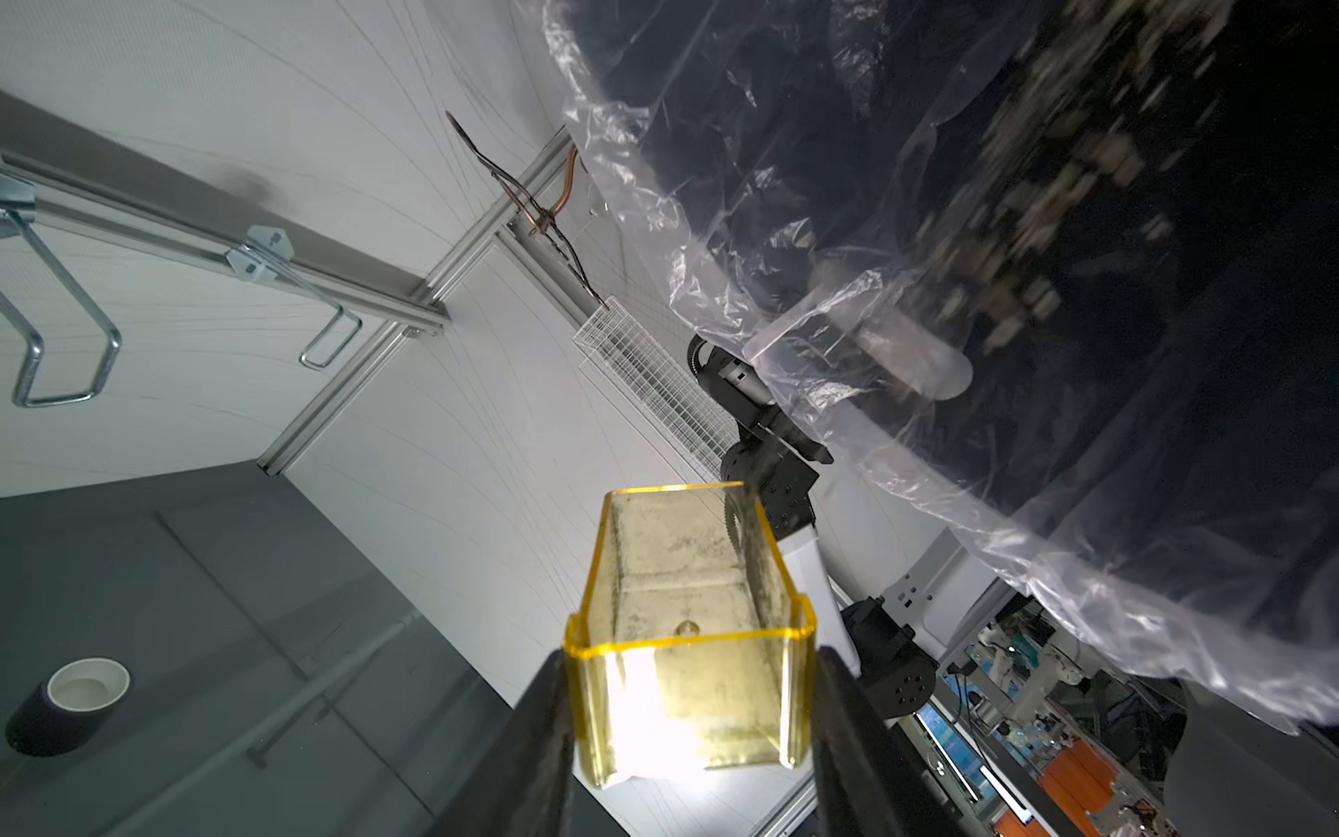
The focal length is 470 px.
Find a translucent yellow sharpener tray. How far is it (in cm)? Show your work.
Position in the image: (722, 652)
Edges: (564, 643), (815, 617)
Size in the image = sqrt((815 - 564)^2 + (643 - 617)^2) = 252 px
True size ≈ 4.6 cm
Depth = focal length * true size / size in the image = 470 * 4.6 / 252 = 8.6 cm
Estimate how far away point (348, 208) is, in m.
0.549
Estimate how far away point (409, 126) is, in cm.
53.6
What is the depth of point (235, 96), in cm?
39.1
